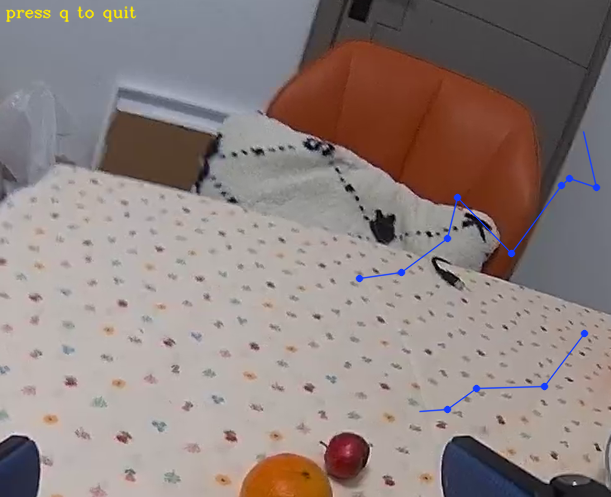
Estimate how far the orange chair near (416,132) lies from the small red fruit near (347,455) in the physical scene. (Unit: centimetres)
about 82 centimeters
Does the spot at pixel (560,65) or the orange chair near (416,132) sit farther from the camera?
the spot at pixel (560,65)
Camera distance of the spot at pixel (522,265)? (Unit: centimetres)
about 195 centimeters
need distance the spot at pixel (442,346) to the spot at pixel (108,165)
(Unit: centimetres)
about 140 centimeters
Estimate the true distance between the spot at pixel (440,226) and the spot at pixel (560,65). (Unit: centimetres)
about 111 centimeters
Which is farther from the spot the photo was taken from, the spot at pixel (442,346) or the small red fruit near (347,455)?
the spot at pixel (442,346)
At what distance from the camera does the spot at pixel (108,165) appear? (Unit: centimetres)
about 166 centimeters
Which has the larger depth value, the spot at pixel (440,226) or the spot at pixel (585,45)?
the spot at pixel (585,45)
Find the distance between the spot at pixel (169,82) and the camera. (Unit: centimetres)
about 168 centimeters
